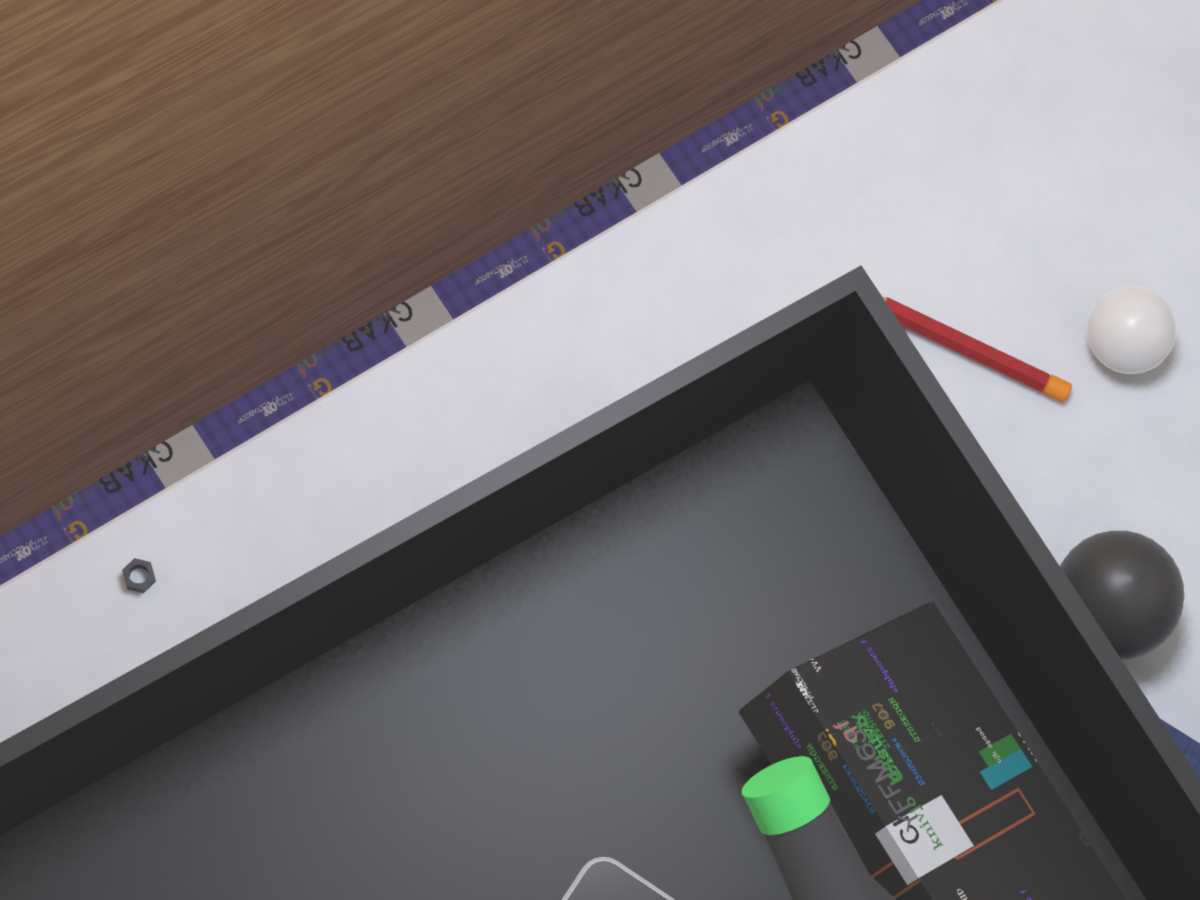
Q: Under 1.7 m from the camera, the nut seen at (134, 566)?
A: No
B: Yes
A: B
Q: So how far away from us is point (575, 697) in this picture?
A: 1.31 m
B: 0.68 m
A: A
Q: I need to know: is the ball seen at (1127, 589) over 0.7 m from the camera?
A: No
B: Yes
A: B
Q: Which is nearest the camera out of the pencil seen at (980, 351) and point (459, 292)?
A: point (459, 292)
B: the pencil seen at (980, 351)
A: B
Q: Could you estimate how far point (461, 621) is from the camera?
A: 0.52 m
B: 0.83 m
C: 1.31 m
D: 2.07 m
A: C
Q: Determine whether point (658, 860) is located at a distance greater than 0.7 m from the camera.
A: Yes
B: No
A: A
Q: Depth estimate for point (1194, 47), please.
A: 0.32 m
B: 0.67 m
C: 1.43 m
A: C
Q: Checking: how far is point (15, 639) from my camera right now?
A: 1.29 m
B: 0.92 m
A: A
